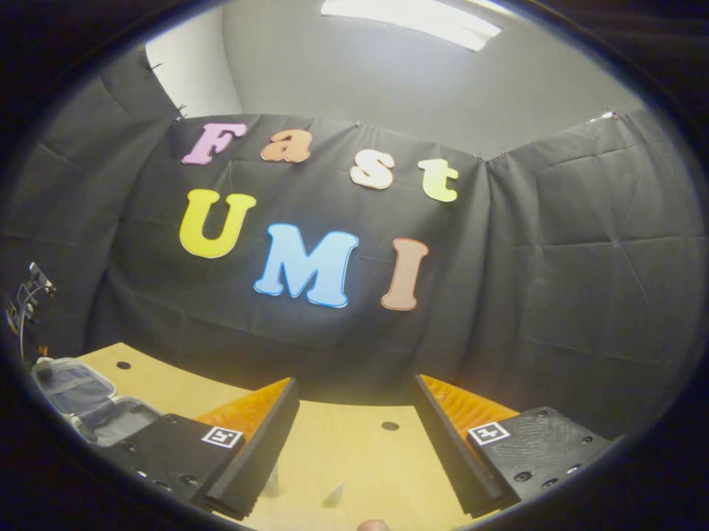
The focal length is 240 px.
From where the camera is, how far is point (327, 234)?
0.799 m

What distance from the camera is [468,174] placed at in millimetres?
952

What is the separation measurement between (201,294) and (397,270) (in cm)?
71.4

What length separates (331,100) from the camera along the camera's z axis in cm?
171.9

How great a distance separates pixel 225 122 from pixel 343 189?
0.782 m

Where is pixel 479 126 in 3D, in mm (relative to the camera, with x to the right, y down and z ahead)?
(1162, -1493, 1578)

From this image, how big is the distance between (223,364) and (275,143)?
1029 millimetres

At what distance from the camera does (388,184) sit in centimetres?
87.3

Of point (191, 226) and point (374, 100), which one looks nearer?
point (191, 226)

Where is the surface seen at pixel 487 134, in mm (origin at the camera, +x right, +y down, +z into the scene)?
(1264, -1444, 1635)

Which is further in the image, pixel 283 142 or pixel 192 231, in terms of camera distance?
pixel 283 142

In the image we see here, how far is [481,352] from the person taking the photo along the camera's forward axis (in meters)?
0.675

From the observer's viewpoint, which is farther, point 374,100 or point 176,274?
point 374,100

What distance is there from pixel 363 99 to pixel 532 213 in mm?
1913

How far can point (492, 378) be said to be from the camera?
0.582 meters

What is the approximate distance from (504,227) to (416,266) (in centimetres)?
41.0

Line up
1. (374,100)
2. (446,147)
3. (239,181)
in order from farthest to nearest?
1. (374,100)
2. (446,147)
3. (239,181)

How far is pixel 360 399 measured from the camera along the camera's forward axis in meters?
0.723

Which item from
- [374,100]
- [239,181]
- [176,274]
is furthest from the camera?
[374,100]

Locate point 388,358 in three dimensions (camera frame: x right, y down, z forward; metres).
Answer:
(0.121, 0.371, 0.759)

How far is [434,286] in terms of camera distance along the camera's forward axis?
32.32 inches

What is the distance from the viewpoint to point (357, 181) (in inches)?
33.75

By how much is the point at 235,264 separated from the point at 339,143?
2.325 ft
